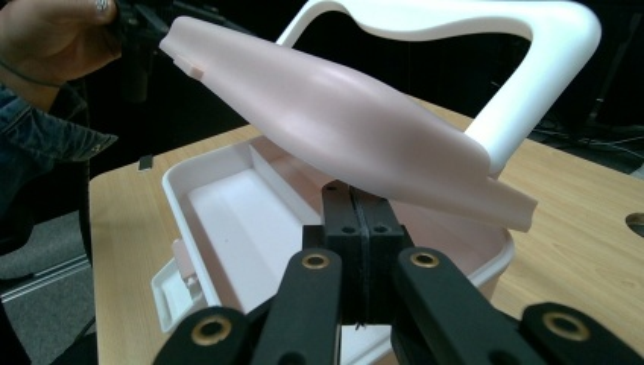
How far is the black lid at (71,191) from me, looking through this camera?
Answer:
No black lid in this image
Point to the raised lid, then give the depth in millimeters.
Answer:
(342,120), 80mm
